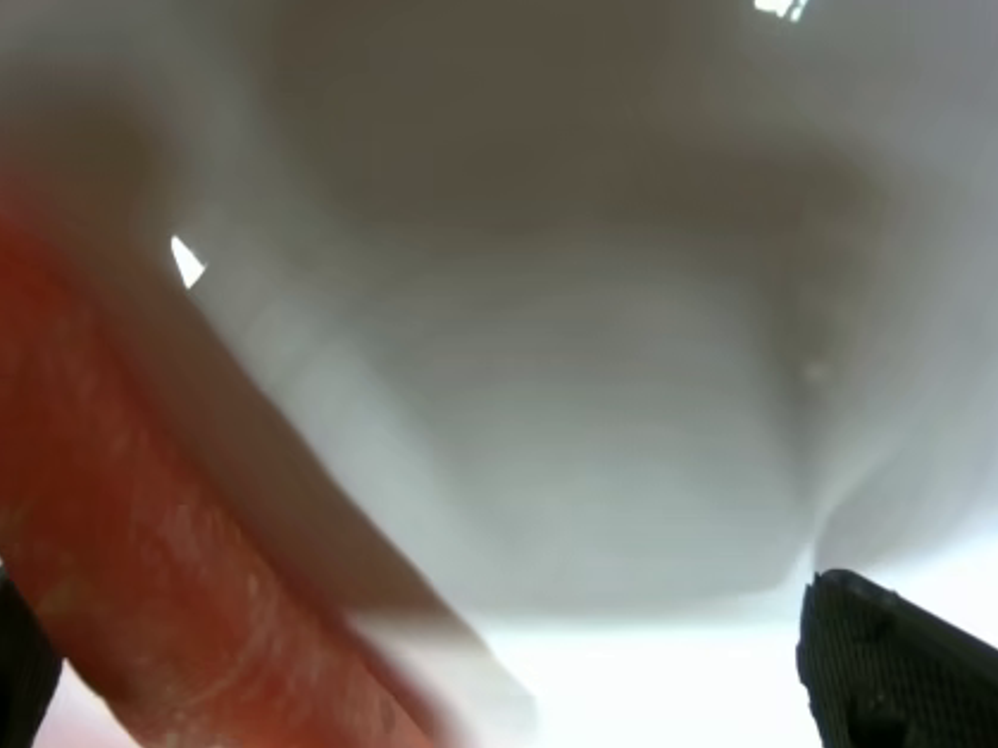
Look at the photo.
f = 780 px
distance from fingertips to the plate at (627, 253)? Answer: 0.049 m
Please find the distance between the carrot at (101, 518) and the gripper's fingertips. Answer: 0.040 m
